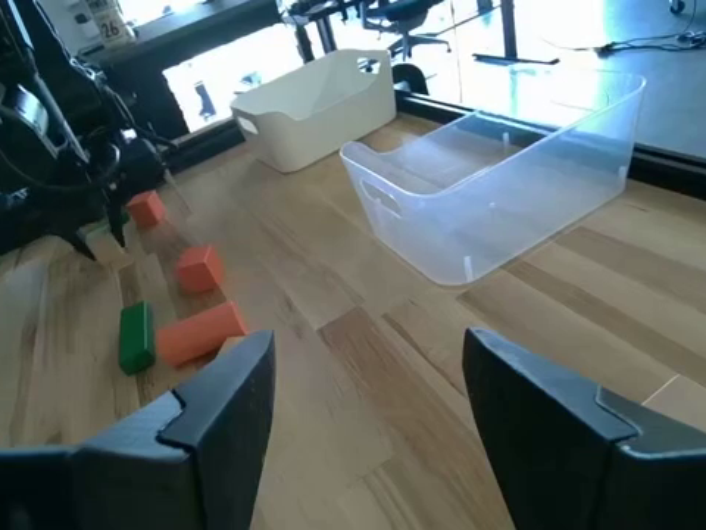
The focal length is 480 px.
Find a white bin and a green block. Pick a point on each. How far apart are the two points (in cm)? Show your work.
White bin: pixel (302, 133), depth ≈ 57.8 cm
Green block: pixel (136, 339), depth ≈ 37.8 cm
Gap across the image ≈ 25.0 cm
Depth gap = 57.8 - 37.8 = 20.0 cm
Distance = √(gap across the image² + depth gap²) = √(25.0² + 20.0²) = 32.0 cm
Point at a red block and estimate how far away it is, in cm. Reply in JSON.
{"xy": [146, 206], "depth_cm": 58.8}
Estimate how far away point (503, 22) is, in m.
2.805
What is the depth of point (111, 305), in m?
0.467
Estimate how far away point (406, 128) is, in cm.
61.1
